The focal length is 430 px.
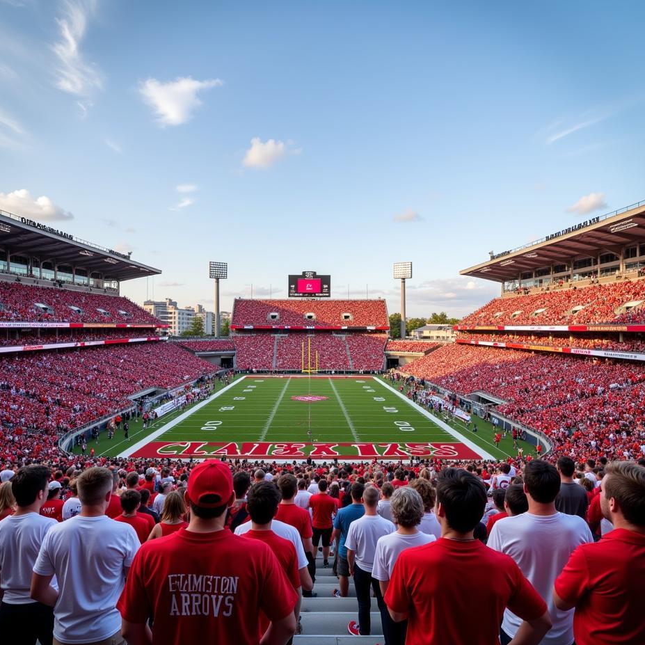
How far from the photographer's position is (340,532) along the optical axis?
549 cm

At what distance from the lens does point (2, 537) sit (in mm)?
3089

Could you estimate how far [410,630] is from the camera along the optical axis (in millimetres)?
2240

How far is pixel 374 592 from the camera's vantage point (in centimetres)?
444

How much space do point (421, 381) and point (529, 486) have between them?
4446cm

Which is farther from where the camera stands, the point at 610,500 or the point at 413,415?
the point at 413,415

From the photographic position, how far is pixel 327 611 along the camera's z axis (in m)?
5.11

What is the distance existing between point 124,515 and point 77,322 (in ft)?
127

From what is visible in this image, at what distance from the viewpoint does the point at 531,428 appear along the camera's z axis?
79.5ft

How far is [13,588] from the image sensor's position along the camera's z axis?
3096 millimetres

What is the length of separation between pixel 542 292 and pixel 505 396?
20415 mm

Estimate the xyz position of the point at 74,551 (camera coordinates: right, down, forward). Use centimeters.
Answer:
(-162, 150, 274)

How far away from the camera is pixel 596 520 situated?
17.4ft

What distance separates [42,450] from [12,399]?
694 centimetres

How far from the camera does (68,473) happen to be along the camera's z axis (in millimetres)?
10408

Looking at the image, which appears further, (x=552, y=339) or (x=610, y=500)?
(x=552, y=339)

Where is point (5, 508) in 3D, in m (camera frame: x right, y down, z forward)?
(-3.12, 1.84, 4.11)

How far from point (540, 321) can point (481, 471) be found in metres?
30.5

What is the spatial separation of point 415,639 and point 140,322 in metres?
52.9

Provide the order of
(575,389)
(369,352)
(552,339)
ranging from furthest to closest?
(369,352) → (552,339) → (575,389)

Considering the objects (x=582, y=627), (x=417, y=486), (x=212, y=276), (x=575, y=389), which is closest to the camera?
(x=582, y=627)

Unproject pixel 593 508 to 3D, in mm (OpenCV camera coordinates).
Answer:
(3274, 2255, 5243)

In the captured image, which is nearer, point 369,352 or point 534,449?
point 534,449
